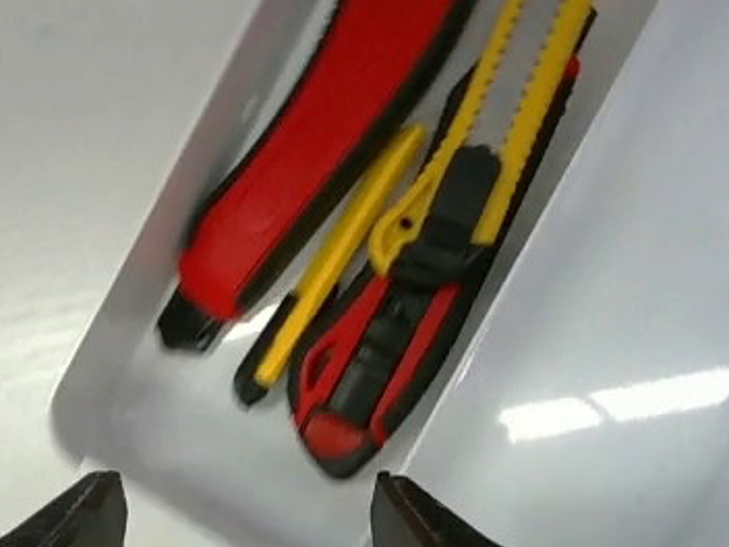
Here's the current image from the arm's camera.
1. If a cover slid in from the right edge of the image, would the red-and-black knife near [386, 349] be hidden before or after the yellow knife near [510, 81]?
after
2. If a vertical line swept across the image from left to right, which would it hit last: the yellow knife near [510, 81] or the red-and-black knife near [386, 349]?
the yellow knife
